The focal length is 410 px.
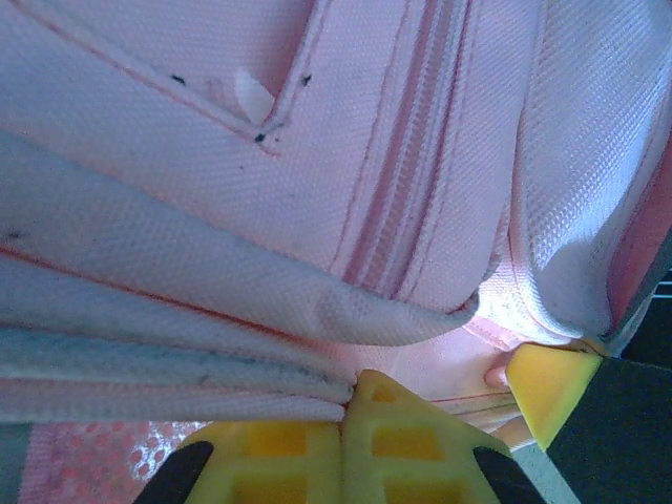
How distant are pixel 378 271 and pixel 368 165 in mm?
19

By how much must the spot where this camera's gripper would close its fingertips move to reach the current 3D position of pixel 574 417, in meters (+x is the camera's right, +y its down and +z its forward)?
(0.072, 0.017, 0.031)

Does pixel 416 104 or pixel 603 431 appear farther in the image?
pixel 603 431

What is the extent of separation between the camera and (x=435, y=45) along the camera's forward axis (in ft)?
0.236

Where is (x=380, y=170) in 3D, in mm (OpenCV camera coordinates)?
(8, -14, 72)

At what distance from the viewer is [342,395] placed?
0.256 feet

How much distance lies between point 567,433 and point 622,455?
0.014 meters

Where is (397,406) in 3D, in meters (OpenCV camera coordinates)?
(0.011, 0.028, 0.074)

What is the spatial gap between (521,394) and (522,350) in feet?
0.050

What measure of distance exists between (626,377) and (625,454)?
0.82 inches

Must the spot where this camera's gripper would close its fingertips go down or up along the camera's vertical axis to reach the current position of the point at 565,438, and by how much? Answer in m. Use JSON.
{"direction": "down", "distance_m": 0.023}

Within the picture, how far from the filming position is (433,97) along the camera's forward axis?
0.237 ft

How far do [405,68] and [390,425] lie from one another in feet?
0.202

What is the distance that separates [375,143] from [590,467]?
11.5cm

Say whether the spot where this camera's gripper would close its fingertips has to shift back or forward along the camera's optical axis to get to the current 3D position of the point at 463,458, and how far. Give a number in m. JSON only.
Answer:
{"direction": "back", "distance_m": 0.034}

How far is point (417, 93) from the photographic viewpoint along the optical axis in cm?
7.2

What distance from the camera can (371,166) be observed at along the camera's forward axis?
71 millimetres

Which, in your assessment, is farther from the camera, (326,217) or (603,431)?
(603,431)

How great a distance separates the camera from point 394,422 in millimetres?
70

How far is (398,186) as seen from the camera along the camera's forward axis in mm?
72

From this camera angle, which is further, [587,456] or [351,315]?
[587,456]

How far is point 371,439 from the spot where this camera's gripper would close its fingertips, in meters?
0.031

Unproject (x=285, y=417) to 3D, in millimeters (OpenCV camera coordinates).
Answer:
(-8, 27, 65)

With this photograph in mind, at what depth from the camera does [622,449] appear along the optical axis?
11.4 cm

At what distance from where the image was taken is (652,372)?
0.374 feet
